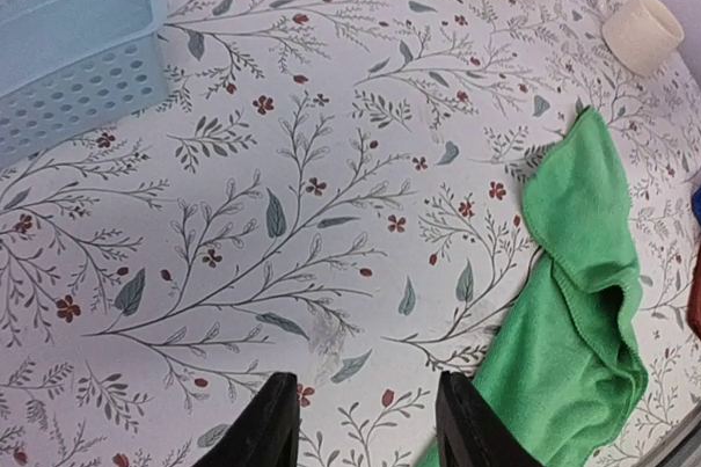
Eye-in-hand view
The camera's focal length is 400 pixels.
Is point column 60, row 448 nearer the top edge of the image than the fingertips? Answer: no
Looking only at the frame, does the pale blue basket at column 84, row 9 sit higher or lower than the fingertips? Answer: higher
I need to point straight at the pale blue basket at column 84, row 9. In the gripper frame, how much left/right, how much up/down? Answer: left: 28.1 cm and up: 12.2 cm
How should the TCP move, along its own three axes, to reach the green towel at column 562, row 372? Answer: right: 14.5 cm, down: 14.2 cm and forward: 10.4 cm
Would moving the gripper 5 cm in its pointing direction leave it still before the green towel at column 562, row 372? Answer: yes
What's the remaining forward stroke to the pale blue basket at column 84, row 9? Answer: 27.7 cm
